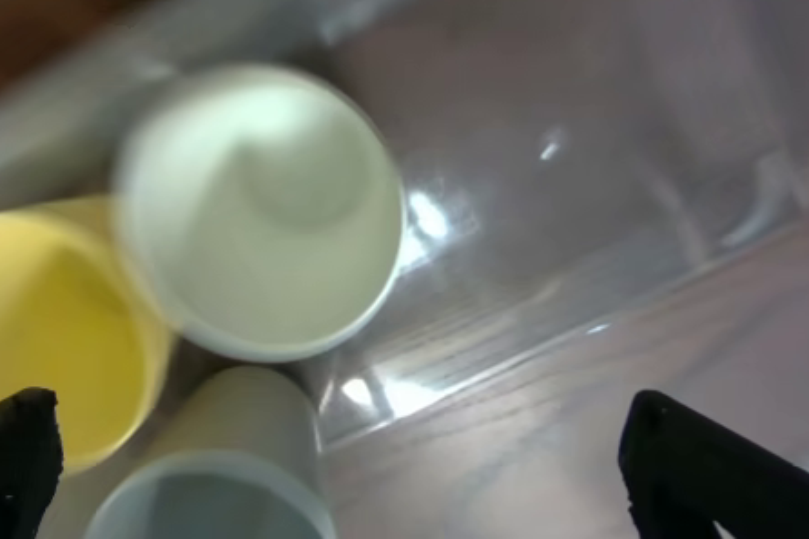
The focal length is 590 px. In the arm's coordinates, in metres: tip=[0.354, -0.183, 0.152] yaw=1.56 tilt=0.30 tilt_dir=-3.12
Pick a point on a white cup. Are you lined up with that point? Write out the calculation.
White cup: at (262, 220)
Going straight down, the gripper lands at: (332, 289)
Gap right in the image ≈ -0.022 m
Gap up in the image ≈ 0.018 m
Image right, in the arm's axes = (cos(yaw), sin(yaw)) = (cos(1.56), sin(1.56)) = (0.011, 1.000)
Image up, in the arm's axes = (-sin(yaw), cos(yaw)) = (-1.000, 0.011)
Move = gap right × image right + gap up × image up = -0.022 × (0.011, 1.000) + 0.018 × (-1.000, 0.011) = (-0.018, -0.022) m
New position = tip + move = (0.354, -0.183) + (-0.018, -0.022) = (0.336, -0.205) m
Length of the move = √((-0.018)² + (-0.022)²) = 0.028 m
Lined up (within 0.02 m)? 0.028 ≥ 0.02, so no
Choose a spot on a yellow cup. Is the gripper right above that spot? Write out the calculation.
Yellow cup: at (11, 313)
Going straight down, the gripper lands at: (332, 289)
Gap right in the image ≈ -0.102 m
Gap up in the image ≈ -0.012 m
Image right, in the arm's axes = (cos(yaw), sin(yaw)) = (cos(1.56), sin(1.56)) = (0.011, 1.000)
Image up, in the arm's axes = (-sin(yaw), cos(yaw)) = (-1.000, 0.011)
Move = gap right × image right + gap up × image up = -0.102 × (0.011, 1.000) + (-0.012) × (-1.000, 0.011) = (0.011, -0.102) m
New position = tip + move = (0.354, -0.183) + (0.011, -0.102) = (0.365, -0.285) m
Length of the move = √(0.011² + (-0.102)²) = 0.103 m
Lined up (within 0.02 m)? 0.103 ≥ 0.02, so no
